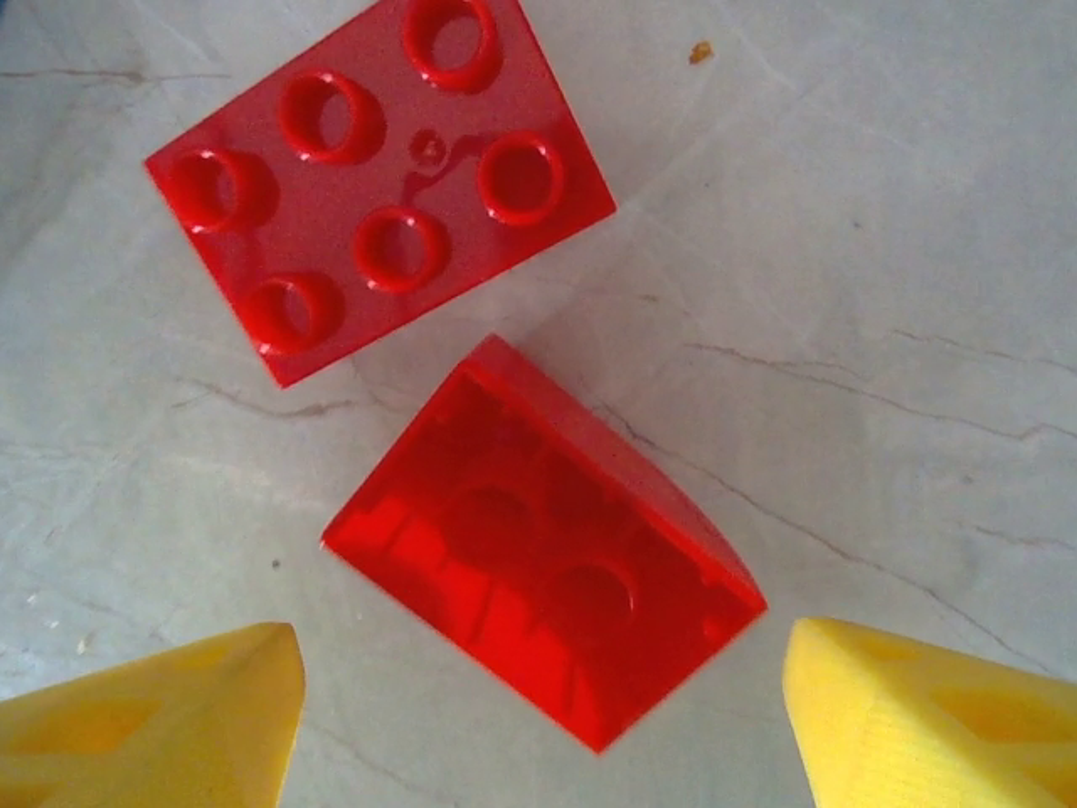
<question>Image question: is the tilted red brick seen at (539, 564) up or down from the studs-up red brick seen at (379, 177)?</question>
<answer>down</answer>
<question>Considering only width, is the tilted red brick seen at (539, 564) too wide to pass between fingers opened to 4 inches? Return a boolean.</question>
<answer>False</answer>
